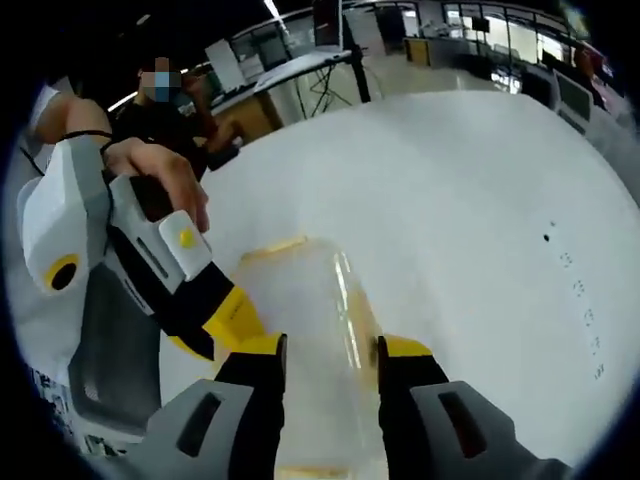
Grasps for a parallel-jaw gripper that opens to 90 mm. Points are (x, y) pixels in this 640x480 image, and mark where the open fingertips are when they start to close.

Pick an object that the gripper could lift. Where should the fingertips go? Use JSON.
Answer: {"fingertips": [[290, 234], [292, 255]]}

